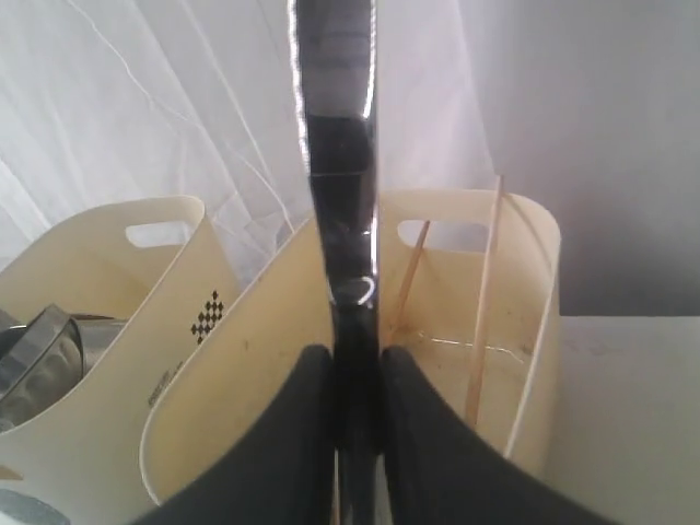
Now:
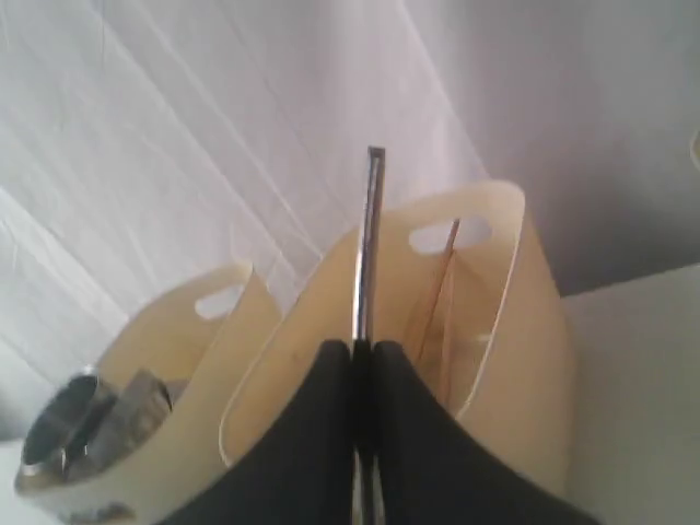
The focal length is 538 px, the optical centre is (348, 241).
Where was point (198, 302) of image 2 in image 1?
[130, 229]
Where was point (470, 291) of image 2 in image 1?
[442, 293]
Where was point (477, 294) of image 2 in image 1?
[448, 298]
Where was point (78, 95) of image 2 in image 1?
out of view
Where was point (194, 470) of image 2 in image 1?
[99, 444]
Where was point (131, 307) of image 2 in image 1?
[49, 208]
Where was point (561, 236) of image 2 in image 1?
hidden
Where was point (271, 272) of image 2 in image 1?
[221, 210]
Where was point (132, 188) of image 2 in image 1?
[73, 76]
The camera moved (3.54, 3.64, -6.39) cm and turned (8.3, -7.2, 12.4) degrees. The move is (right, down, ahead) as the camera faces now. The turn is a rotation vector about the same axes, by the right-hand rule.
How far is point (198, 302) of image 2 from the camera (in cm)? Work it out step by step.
In image 1: (130, 229)
Lens distortion: small
With the camera's turn undone = (130, 229) rotated by (-8.3, 7.2, -12.4) degrees = (213, 344)
Disparity in y = 344 − 302 = 42 px
Pixels from centre = 344 − 241 = 103 px
Depth = (focal length × move down − pixels from centre × move ahead) ÷ disparity = (538 × 3.64 − 103 × (-6.39)) ÷ 42 = (1958.32 − (-658.17)) ÷ 42 = 2616.49 ÷ 42 = 62.3 cm
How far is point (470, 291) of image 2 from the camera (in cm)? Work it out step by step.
In image 1: (442, 293)
Lens distortion: small
With the camera's turn undone = (442, 293) rotated by (-8.3, 7.2, -12.4) degrees = (535, 345)
Disparity in x = 535 − 470 = 65 px
Pixels from centre = 535 − 348 = 187 px
Depth = (focal length × move right − pixels from centre × move ahead) ÷ disparity = (538 × 3.54 − 187 × (-6.39)) ÷ 65 = (1904.52 − (-1194.93)) ÷ 65 = 3099.45 ÷ 65 = 47.7 cm
